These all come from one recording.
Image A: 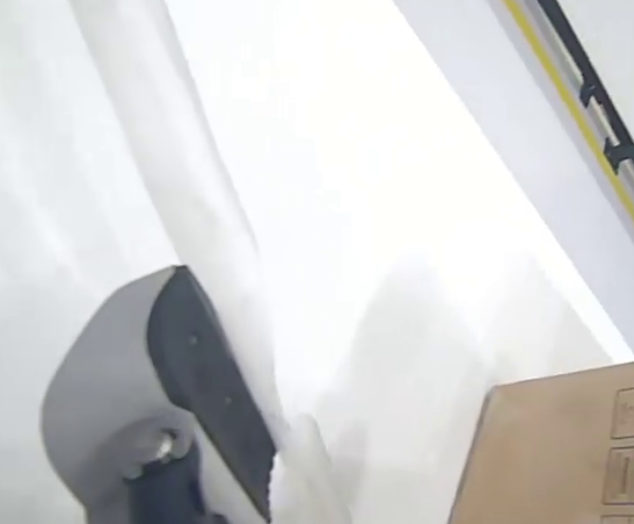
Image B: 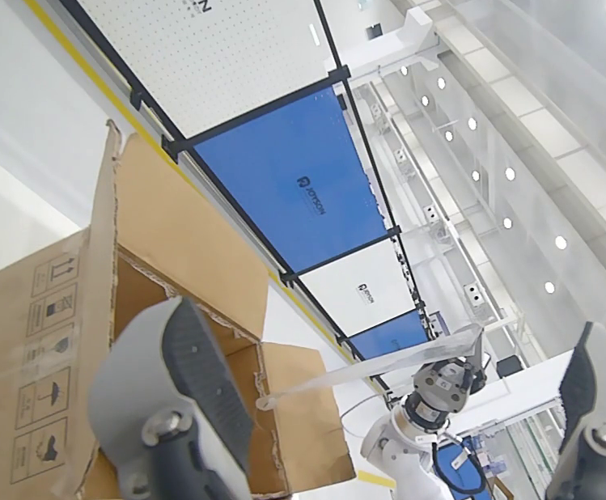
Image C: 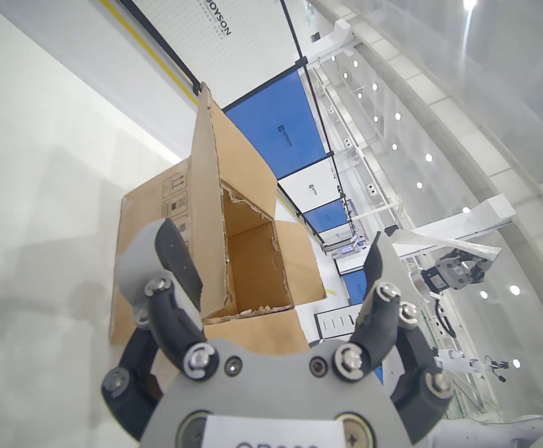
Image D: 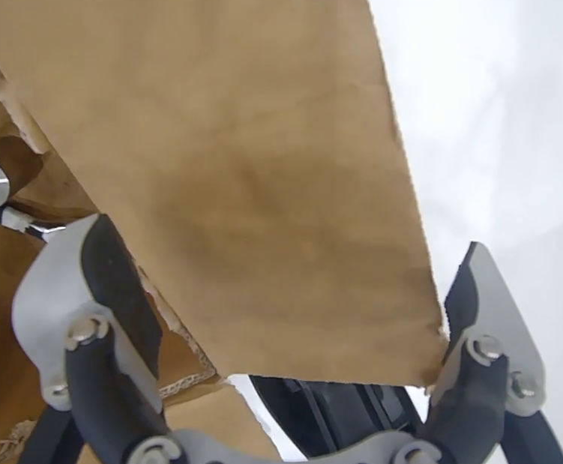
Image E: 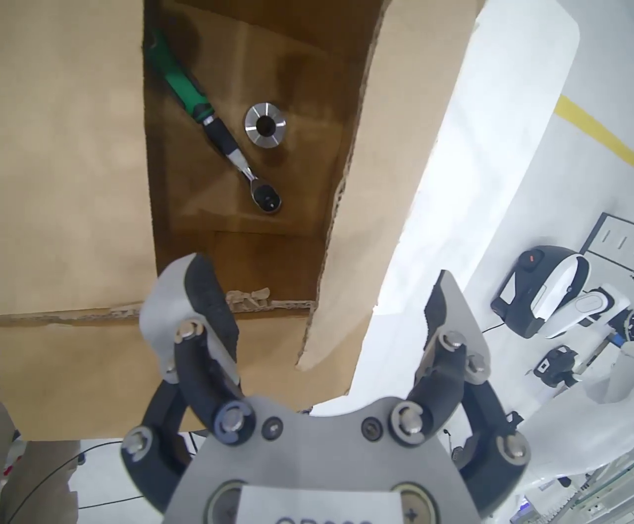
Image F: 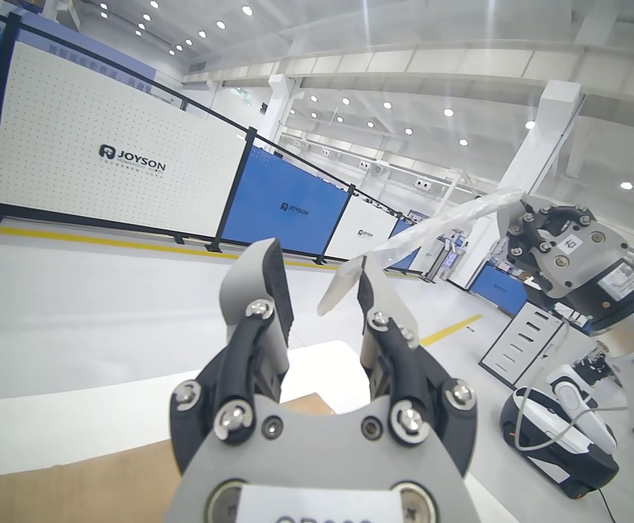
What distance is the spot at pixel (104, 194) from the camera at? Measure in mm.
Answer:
1564 mm
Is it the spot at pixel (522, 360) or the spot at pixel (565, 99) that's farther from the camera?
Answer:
the spot at pixel (565, 99)
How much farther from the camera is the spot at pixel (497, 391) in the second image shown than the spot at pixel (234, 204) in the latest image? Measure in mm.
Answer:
4245 mm
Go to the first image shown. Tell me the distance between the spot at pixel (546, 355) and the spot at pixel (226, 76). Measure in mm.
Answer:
327 mm
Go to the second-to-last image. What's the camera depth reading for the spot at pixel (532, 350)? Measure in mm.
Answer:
3070 mm
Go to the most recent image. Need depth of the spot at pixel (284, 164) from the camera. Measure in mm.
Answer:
2301 mm
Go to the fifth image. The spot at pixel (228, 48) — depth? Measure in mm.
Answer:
223 mm
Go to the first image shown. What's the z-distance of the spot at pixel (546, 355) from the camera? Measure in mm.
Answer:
450 mm
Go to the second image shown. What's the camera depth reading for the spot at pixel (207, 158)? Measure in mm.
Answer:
2693 mm
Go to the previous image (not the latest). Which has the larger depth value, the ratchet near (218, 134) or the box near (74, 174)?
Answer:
the ratchet
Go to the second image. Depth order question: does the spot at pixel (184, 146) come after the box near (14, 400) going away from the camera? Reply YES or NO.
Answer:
YES
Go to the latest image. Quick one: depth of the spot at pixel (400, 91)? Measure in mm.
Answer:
6699 mm
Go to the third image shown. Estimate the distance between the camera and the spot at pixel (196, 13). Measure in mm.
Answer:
1487 mm
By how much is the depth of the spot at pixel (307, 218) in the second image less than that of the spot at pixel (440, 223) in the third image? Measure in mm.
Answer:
3165 mm
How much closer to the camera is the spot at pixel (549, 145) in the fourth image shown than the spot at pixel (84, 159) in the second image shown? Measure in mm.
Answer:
1475 mm
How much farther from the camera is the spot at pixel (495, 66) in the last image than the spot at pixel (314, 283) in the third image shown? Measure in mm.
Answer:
4745 mm
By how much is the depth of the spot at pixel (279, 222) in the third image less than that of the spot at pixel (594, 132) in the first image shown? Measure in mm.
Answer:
1622 mm
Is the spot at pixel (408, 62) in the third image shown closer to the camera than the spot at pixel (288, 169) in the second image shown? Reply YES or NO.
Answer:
NO
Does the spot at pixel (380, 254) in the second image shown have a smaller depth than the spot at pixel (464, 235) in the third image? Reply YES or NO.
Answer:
YES
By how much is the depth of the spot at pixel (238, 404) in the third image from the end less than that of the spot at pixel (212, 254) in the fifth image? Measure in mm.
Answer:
59 mm
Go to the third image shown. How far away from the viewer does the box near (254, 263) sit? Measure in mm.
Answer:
535 mm
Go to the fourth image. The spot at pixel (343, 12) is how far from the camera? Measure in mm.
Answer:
77 mm
